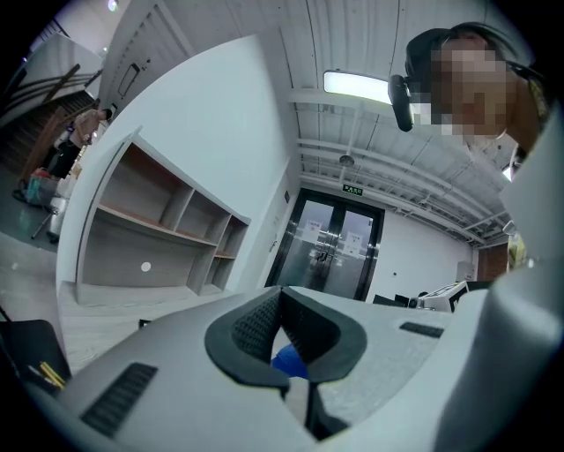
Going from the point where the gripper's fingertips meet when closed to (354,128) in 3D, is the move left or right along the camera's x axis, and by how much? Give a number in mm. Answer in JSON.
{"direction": "right", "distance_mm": 834}

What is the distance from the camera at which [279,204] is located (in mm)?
2022

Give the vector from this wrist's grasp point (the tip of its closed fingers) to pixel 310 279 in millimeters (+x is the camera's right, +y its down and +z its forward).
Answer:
(559, 996, 2270)

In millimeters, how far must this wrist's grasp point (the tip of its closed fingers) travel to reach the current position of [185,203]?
570

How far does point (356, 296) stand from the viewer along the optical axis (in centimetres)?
210.3

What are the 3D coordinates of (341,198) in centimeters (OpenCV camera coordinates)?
(129.1, -54.9, 265.7)

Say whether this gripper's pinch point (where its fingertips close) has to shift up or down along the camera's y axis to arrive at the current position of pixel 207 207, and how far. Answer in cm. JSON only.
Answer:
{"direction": "up", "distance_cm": 15.8}

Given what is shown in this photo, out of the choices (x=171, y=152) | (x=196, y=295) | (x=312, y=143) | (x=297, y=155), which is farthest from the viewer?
(x=297, y=155)

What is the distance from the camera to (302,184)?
2.809 metres

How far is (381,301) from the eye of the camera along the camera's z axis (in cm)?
161.7

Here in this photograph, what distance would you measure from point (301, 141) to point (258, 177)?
3.685ft

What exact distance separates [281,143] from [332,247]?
2.019m

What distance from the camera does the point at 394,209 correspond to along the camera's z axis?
227.9cm

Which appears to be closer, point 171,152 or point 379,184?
point 171,152

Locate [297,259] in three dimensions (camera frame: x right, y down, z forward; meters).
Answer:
(0.326, 0.701, 2.527)

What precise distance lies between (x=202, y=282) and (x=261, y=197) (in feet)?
3.131

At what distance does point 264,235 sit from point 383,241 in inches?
89.65

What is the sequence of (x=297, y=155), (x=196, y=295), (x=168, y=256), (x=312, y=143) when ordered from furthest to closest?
(x=297, y=155) → (x=312, y=143) → (x=196, y=295) → (x=168, y=256)

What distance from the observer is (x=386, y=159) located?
1.436 m

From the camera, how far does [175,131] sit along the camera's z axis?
1.405 ft

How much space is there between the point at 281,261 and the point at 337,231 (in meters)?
1.267

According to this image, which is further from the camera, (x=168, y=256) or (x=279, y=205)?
(x=279, y=205)

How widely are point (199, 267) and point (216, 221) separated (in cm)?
30.6

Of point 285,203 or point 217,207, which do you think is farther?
point 285,203

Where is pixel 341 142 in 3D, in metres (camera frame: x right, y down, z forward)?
(0.890, -1.194, 1.674)

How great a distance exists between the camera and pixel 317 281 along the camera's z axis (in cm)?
234.6

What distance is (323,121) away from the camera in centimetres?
147.3
